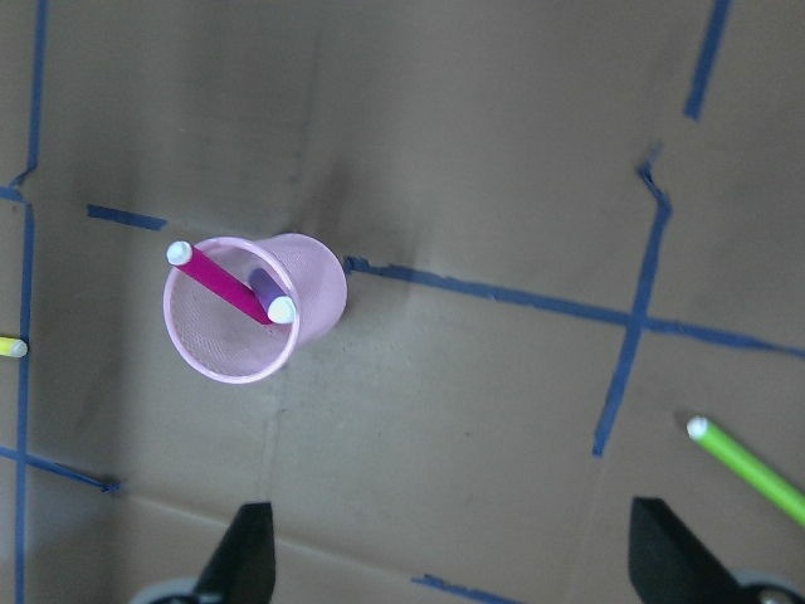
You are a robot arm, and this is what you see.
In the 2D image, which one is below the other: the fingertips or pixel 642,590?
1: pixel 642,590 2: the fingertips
1
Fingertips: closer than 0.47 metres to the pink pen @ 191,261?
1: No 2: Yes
2
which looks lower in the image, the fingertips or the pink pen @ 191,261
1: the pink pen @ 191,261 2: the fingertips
2
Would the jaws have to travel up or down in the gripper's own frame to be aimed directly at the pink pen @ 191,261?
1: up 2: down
1
